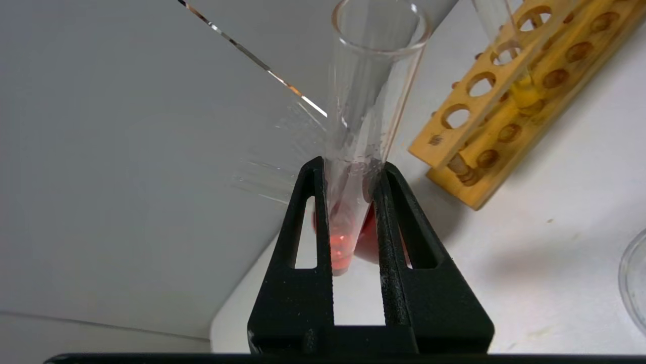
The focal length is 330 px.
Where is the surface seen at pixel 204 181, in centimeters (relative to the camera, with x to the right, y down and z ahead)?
(-14.8, 0.3, 41.8)

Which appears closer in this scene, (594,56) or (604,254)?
(604,254)

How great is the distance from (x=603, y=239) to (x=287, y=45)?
345 mm

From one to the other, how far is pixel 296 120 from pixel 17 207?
32.4cm

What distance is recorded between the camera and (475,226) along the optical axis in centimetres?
29.2

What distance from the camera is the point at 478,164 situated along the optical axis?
29.9 cm

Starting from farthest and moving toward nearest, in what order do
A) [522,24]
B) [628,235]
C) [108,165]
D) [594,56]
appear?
[108,165], [594,56], [522,24], [628,235]

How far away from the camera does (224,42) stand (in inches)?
13.93

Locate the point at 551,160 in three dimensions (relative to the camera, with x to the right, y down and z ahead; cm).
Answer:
(19.4, -1.6, 27.0)

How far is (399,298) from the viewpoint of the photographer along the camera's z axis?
7.5cm

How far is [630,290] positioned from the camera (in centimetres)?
18.2

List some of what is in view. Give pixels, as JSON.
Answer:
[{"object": "long wooden rack", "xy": [505, 101]}]

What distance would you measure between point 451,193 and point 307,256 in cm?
19.7

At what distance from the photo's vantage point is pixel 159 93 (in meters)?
0.352

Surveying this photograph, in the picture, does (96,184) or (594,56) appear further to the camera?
(96,184)

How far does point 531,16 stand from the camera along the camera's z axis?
9.50 inches

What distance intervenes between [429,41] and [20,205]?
526 mm

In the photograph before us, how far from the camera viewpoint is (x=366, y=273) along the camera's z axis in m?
0.353
